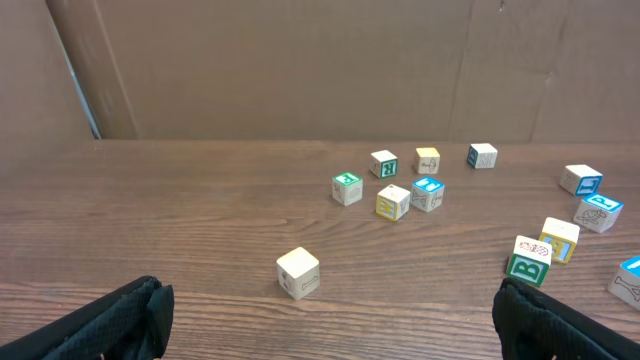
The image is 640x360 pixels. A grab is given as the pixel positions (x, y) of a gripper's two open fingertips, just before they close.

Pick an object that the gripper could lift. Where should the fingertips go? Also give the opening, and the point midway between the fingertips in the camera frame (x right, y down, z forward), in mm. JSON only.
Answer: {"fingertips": [[497, 257], [557, 276]], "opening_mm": 52, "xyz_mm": [201, 84, 316]}

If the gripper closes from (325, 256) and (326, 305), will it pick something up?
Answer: No

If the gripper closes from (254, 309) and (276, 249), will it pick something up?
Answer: No

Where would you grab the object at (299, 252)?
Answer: [[276, 297], [321, 265]]

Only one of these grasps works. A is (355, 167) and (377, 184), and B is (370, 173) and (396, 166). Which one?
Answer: B

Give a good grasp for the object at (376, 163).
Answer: [[363, 168], [403, 170]]

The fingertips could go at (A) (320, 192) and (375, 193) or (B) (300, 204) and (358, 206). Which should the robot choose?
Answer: A

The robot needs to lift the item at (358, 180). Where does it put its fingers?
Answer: [[325, 193], [369, 193]]

